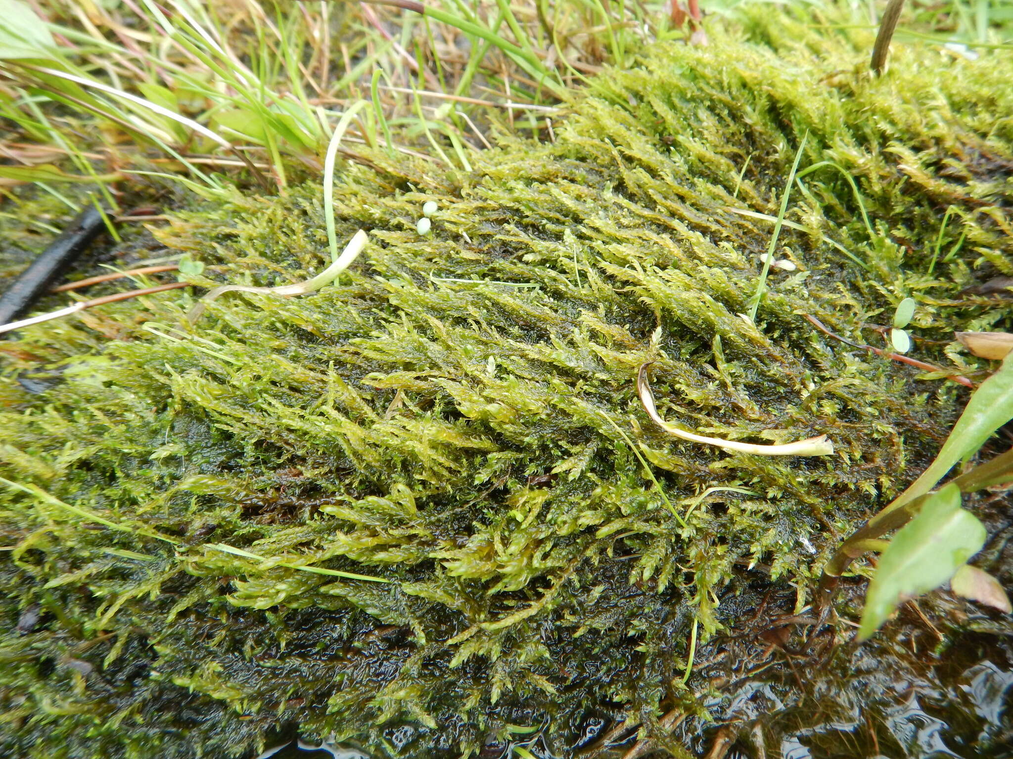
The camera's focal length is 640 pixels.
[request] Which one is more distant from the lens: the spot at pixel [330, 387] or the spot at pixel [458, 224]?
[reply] The spot at pixel [458, 224]
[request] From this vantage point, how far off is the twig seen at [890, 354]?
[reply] 129 millimeters
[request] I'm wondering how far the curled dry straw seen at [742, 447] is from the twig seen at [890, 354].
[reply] 43 millimeters
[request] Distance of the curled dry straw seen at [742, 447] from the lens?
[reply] 113 millimeters
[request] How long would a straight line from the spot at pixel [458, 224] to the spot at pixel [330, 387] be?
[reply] 49 millimeters
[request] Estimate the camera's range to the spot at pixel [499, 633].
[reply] 115 millimeters
